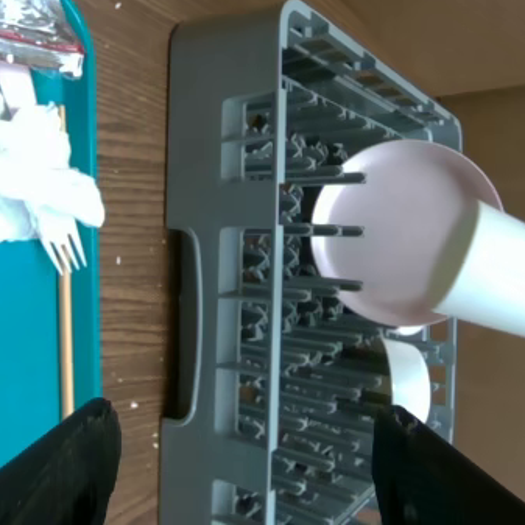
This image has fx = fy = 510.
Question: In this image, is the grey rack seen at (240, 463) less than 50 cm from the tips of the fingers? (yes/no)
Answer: yes

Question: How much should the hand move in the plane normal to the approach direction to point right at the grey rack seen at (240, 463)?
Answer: 0.5 cm left, 22.9 cm down

